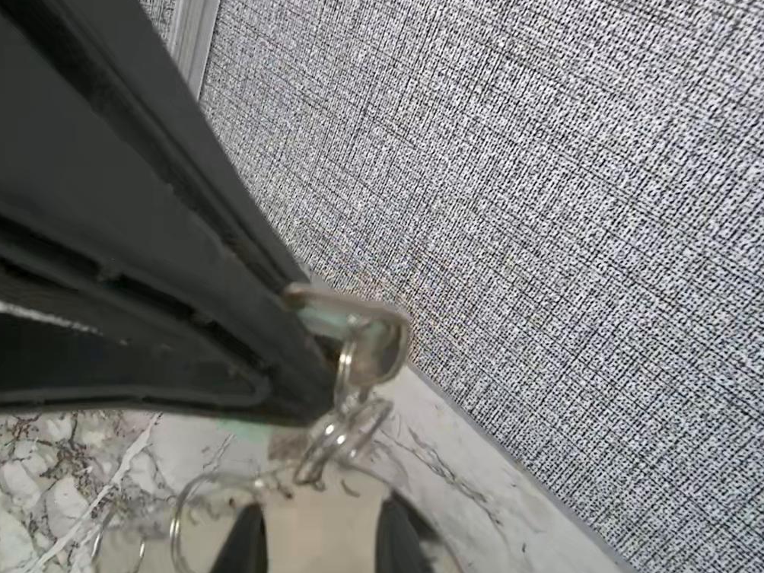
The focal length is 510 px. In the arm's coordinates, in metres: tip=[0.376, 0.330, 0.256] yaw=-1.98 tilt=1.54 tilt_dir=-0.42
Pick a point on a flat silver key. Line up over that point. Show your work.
Flat silver key: at (367, 327)
Where the gripper would land: below the picture
Error right in the picture ≈ -0.004 m
Error up in the picture ≈ 0.008 m
Picture right, in the arm's axes = (cos(yaw), sin(yaw)) = (cos(-1.98), sin(-1.98)) = (-0.398, -0.917)
Picture up, in the arm's axes = (-sin(yaw), cos(yaw)) = (0.917, -0.398)
Move = error right × picture right + error up × picture up = -0.004 × (-0.398, -0.917) + 0.008 × (0.917, -0.398) = (0.009, 0.000) m
Goal = tip + move = (0.376, 0.330) + (0.009, 0.000) = (0.385, 0.330) m
Distance to move = √(0.009² + 0.000²) = 0.009 m
Lined up already (within 0.02 m)? 0.009 < 0.02, so yes
